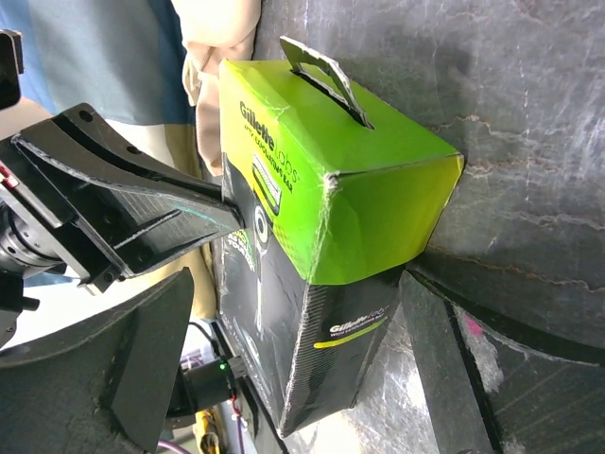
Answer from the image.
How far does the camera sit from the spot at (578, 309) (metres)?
Maybe 0.101m.
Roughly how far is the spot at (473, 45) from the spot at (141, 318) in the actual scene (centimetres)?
Best guess: 12.6cm.
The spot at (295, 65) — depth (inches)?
Close to 6.0in.
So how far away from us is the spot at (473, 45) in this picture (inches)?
Looks like 4.4in.
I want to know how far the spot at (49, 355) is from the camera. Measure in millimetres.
The depth is 70mm.
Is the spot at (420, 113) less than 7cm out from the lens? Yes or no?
no
